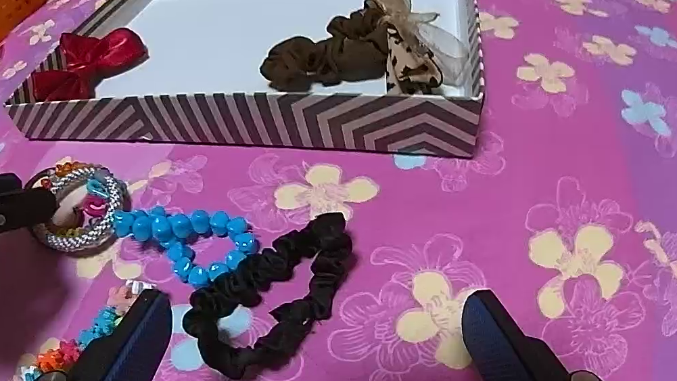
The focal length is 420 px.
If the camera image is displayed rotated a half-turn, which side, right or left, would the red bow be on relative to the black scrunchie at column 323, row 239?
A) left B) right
B) right
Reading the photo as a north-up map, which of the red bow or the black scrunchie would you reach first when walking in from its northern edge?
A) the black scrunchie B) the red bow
B) the red bow
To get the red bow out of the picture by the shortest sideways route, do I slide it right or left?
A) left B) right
A) left
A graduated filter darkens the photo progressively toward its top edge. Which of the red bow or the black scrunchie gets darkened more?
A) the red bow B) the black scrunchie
A) the red bow
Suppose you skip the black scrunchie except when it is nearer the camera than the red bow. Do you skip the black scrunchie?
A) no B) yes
A) no
